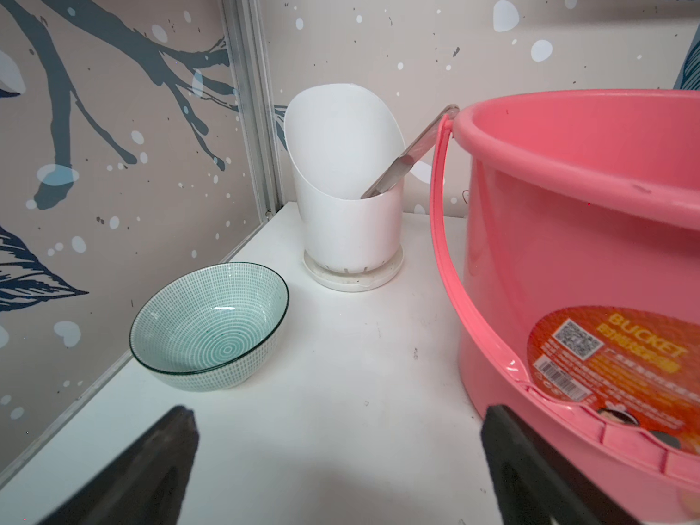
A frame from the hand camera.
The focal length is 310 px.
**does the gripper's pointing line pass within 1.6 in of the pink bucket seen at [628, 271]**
nope

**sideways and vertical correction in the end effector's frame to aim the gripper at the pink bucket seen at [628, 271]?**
right 3.8 in, up 1.3 in

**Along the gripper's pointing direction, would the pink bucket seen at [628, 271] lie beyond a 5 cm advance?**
nope

